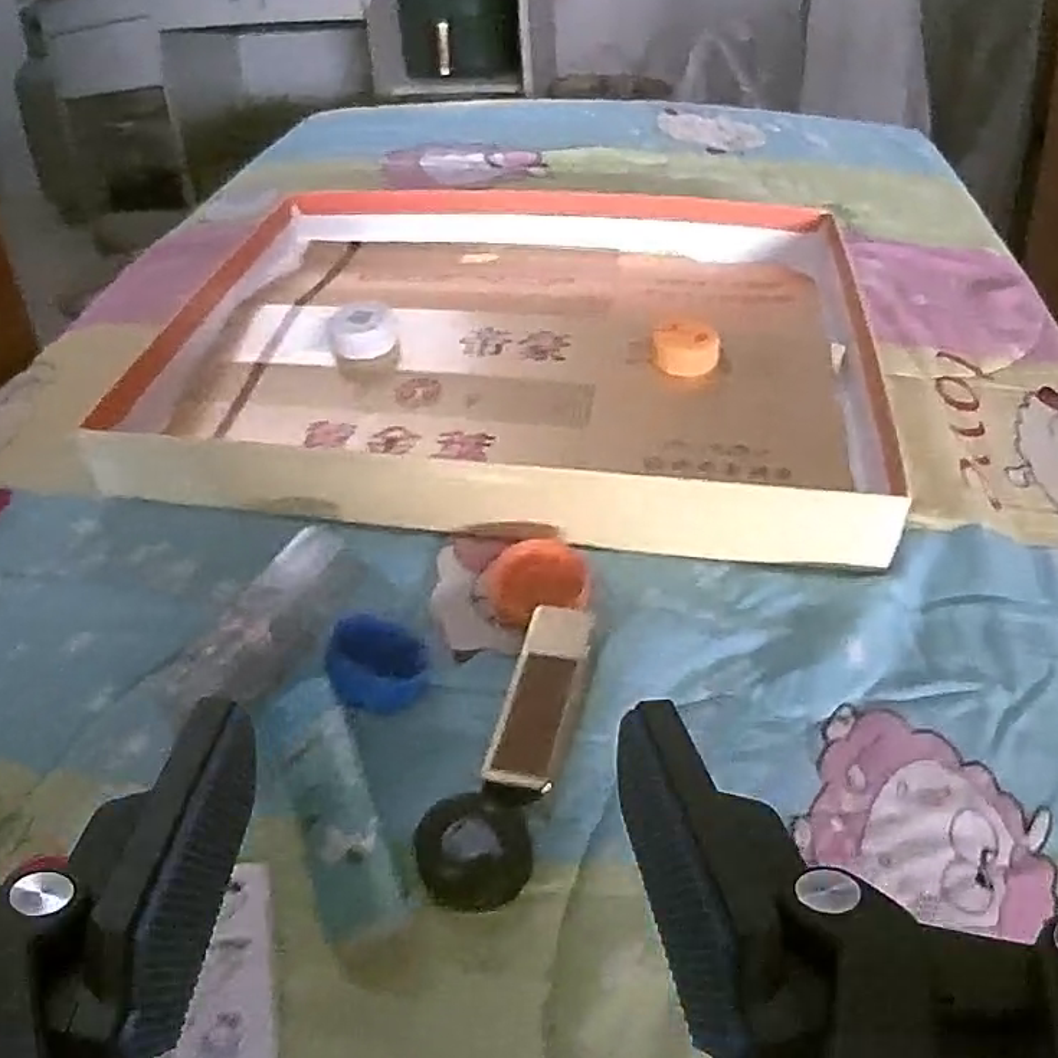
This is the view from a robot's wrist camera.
- Is the blue cap more than 5.4 centimeters in width? (yes/no)
= No.
- Can you tell me whether the blue cap or the light blue tube is closer to the camera?
= light blue tube
